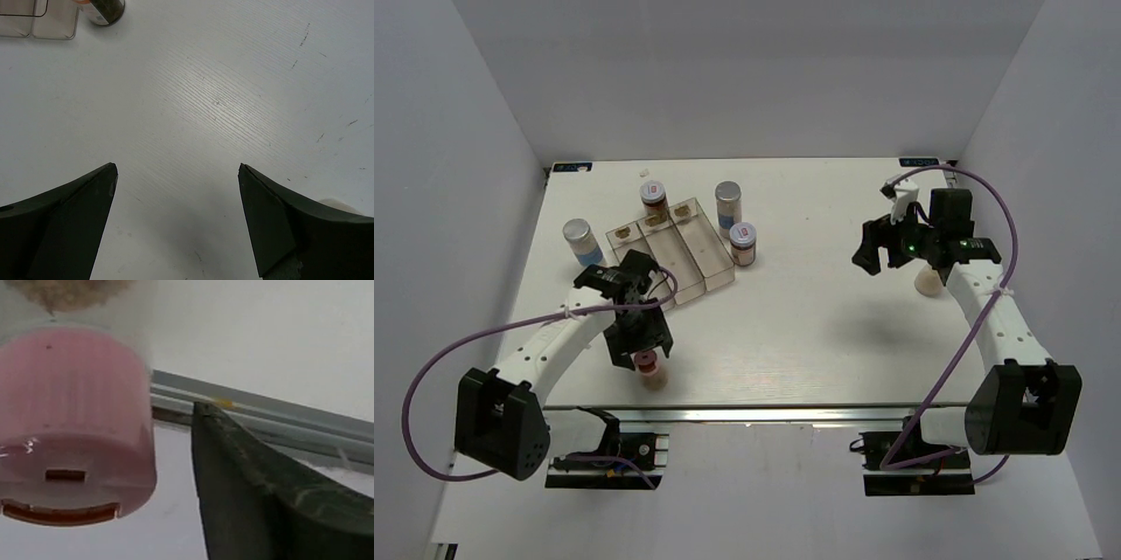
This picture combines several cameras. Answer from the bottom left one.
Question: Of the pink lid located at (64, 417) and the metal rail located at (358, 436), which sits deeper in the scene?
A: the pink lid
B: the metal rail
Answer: B

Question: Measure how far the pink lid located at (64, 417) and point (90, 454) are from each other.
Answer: 1.0cm

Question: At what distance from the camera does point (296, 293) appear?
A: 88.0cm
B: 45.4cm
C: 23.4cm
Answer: C

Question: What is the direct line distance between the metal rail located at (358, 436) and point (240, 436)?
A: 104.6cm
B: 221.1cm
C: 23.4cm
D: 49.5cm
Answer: C

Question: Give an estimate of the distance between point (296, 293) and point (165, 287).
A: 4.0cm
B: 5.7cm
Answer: B

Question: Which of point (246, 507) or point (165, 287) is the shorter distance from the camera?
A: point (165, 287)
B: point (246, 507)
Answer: B

